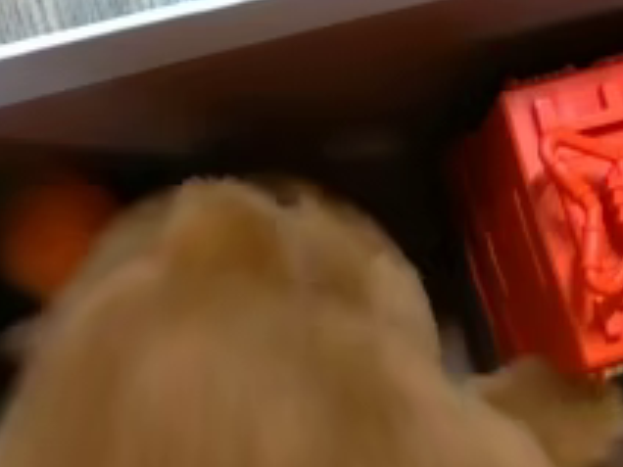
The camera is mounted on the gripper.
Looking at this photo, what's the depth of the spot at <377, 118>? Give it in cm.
17.3 cm.
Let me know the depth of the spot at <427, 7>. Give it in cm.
12.9 cm.
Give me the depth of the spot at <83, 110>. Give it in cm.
13.4 cm.
